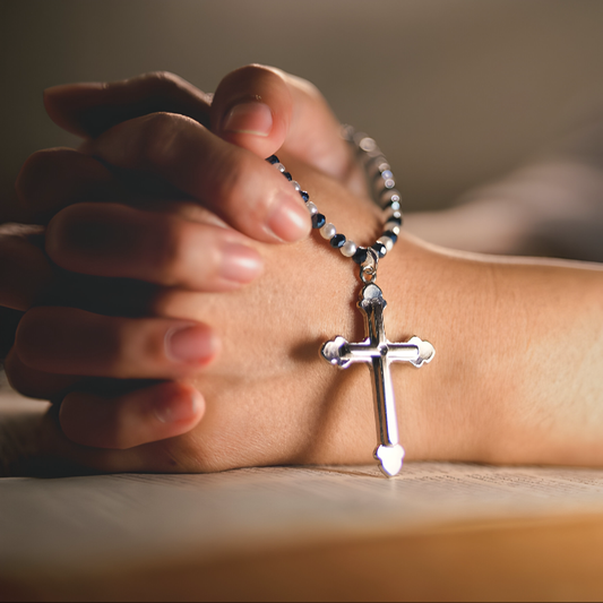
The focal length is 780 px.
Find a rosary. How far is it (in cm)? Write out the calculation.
Location: (371, 299)
Endpoints: (347, 126), (392, 475)
Size in the image = √((392 − 347)² + (475 − 126)²) = 352 px
Actual size ≈ 7.7 cm
Distance from the camera = focal length × actual size / size in the image = 780 × 7.7 / 352 = 17.1 cm
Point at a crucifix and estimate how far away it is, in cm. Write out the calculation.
Location: (379, 371)
Endpoints: (361, 272), (393, 475)
Size in the image = √((393 − 361)² + (475 − 272)²) = 206 px
Actual size ≈ 4.4 cm
Distance from the camera = focal length × actual size / size in the image = 780 × 4.4 / 206 = 16.7 cm
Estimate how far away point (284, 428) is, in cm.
17.0
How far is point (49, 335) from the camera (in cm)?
16.0
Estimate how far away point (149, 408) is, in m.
0.156
